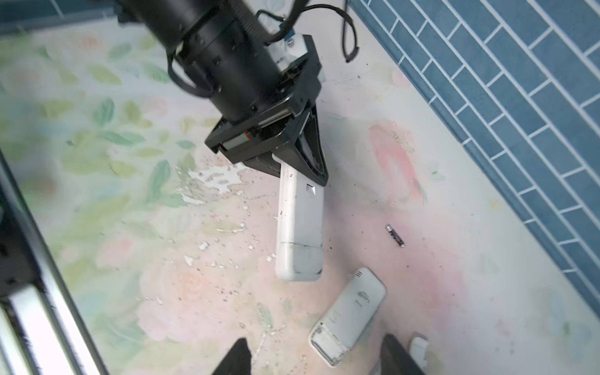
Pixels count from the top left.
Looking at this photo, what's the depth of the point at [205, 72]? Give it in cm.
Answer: 16.9 cm.
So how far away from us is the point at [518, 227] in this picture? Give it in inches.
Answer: 19.7 in.
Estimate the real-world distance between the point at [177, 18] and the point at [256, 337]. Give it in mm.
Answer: 318 mm.
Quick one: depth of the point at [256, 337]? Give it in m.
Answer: 0.312 m.
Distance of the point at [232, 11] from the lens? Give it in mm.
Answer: 163 mm.
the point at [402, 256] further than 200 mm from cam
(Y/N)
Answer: Y.
